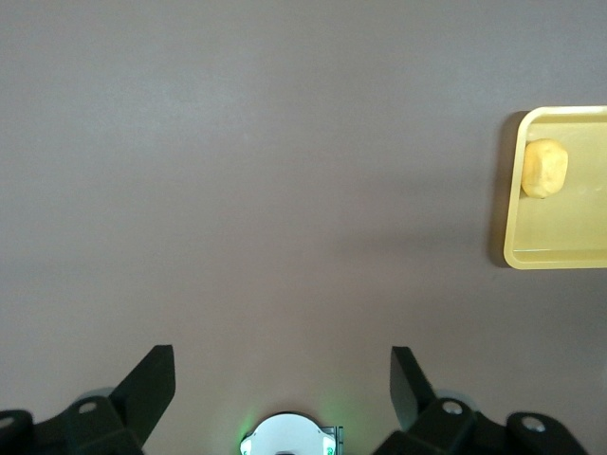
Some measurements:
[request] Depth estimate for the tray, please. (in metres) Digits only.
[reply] 0.612
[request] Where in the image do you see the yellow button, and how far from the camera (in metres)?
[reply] not visible
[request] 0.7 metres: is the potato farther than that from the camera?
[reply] no
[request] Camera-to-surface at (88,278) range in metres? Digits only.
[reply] 0.629
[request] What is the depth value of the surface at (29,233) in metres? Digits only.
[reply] 0.610
